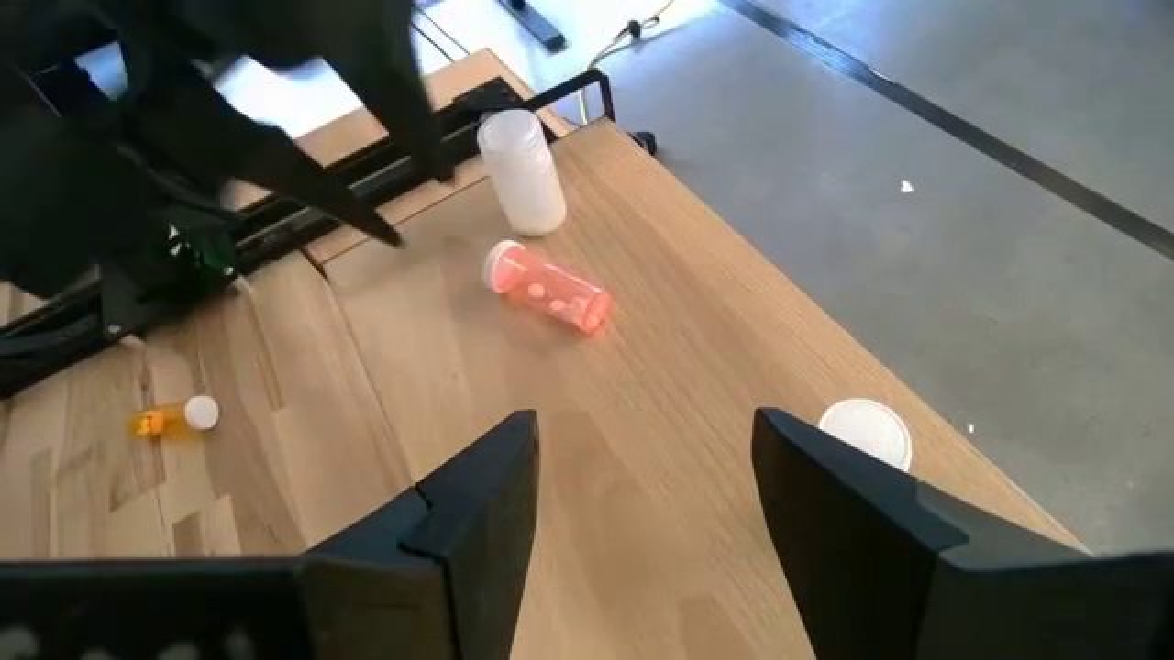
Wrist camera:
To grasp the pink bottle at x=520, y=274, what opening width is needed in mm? 26
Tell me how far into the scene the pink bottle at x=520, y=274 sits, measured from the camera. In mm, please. 314
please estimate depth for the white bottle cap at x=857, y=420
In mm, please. 179
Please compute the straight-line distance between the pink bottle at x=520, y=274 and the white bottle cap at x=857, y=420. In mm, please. 189
